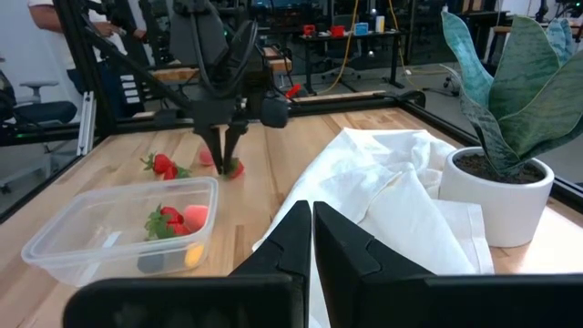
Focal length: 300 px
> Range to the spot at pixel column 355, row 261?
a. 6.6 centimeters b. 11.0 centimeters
a. 6.6 centimeters
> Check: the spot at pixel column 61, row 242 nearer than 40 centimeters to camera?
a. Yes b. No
a. Yes
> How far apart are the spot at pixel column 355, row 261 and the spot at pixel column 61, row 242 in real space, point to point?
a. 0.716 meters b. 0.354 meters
b. 0.354 meters
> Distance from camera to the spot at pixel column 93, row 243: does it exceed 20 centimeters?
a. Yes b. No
a. Yes
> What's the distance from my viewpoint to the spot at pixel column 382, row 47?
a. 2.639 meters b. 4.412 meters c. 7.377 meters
b. 4.412 meters
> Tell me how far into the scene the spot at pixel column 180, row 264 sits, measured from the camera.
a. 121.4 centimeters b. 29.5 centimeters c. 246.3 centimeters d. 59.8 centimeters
b. 29.5 centimeters
